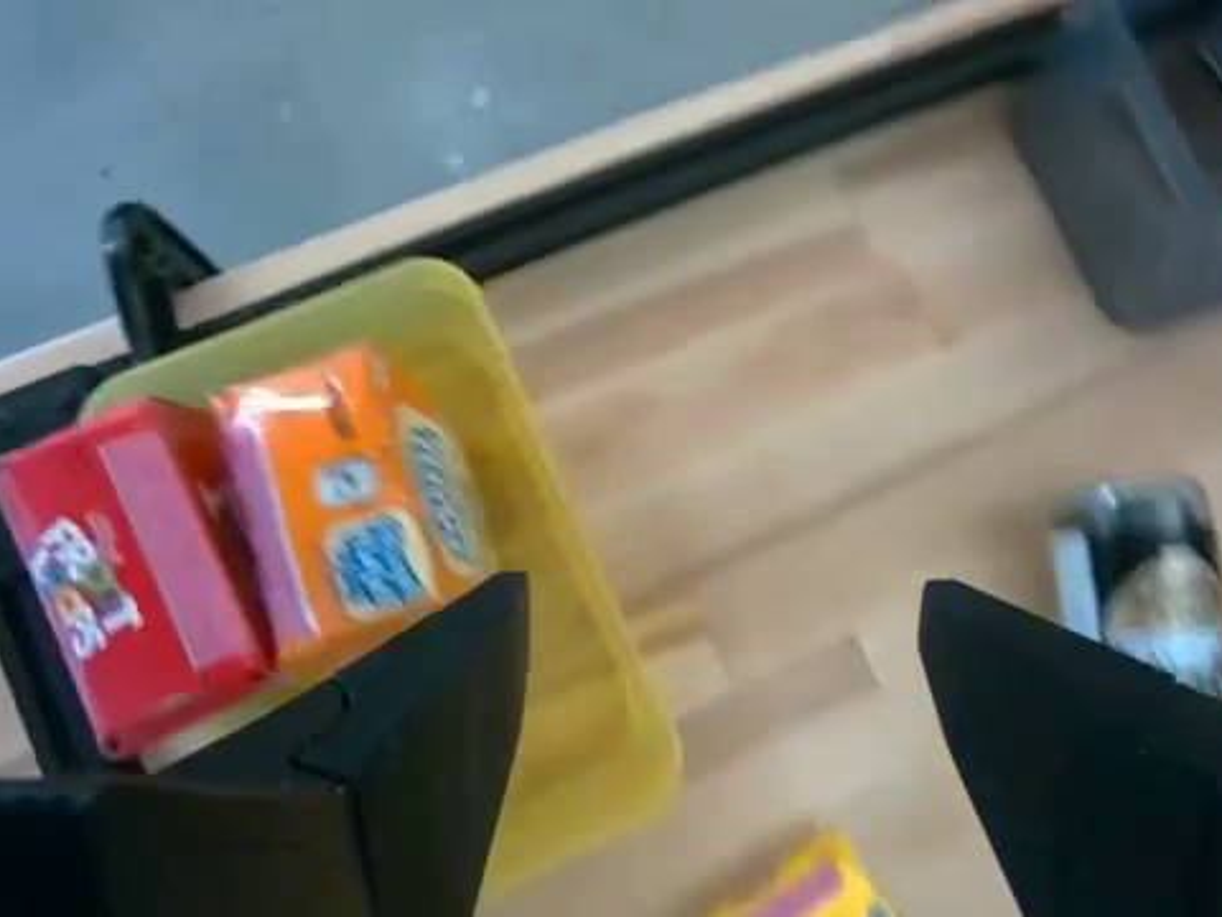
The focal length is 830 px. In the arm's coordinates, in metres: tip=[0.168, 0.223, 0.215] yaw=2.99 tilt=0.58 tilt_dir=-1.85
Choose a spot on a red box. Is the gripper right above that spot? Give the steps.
Red box: pixel (115, 587)
Going straight down, the gripper lands at: (637, 641)
Gap right in the picture ≈ -0.123 m
Gap up in the picture ≈ 0.009 m
Picture right, in the arm's axes = (cos(yaw), sin(yaw)) = (cos(2.99), sin(2.99)) = (-0.989, 0.151)
Picture up, in the arm's axes = (-sin(yaw), cos(yaw)) = (-0.151, -0.989)
Move = gap right × picture right + gap up × picture up = -0.123 × (-0.989, 0.151) + 0.009 × (-0.151, -0.989) = (0.120, -0.027) m
New position = tip + move = (0.168, 0.223) + (0.120, -0.027) = (0.288, 0.196) m
Length of the move = √(0.120² + (-0.027)²) = 0.123 m
Lined up (within 0.02 m)? 0.123 ≥ 0.02, so no
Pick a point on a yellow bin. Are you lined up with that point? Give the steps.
Yellow bin: pixel (558, 640)
Going straight down, the gripper lands at: (637, 641)
Gap right in the picture ≈ -0.029 m
Gap up in the picture ≈ 0.000 m
Picture right, in the arm's axes = (cos(yaw), sin(yaw)) = (cos(2.99), sin(2.99)) = (-0.989, 0.151)
Picture up, in the arm's axes = (-sin(yaw), cos(yaw)) = (-0.151, -0.989)
Move = gap right × picture right + gap up × picture up = -0.029 × (-0.989, 0.151) + 0.000 × (-0.151, -0.989) = (0.029, -0.004) m
New position = tip + move = (0.168, 0.223) + (0.029, -0.004) = (0.197, 0.219) m
Length of the move = √(0.029² + (-0.004)²) = 0.029 m
Lined up (within 0.02 m)? 0.029 ≥ 0.02, so no
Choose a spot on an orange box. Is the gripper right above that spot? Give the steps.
Orange box: pixel (355, 513)
Going straight down, the gripper lands at: (637, 641)
Gap right in the picture ≈ -0.071 m
Gap up in the picture ≈ 0.026 m
Picture right, in the arm's axes = (cos(yaw), sin(yaw)) = (cos(2.99), sin(2.99)) = (-0.989, 0.151)
Picture up, in the arm's axes = (-sin(yaw), cos(yaw)) = (-0.151, -0.989)
Move = gap right × picture right + gap up × picture up = -0.071 × (-0.989, 0.151) + 0.026 × (-0.151, -0.989) = (0.066, -0.036) m
New position = tip + move = (0.168, 0.223) + (0.066, -0.036) = (0.234, 0.187) m
Length of the move = √(0.066² + (-0.036)²) = 0.075 m
Lined up (within 0.02 m)? 0.075 ≥ 0.02, so no
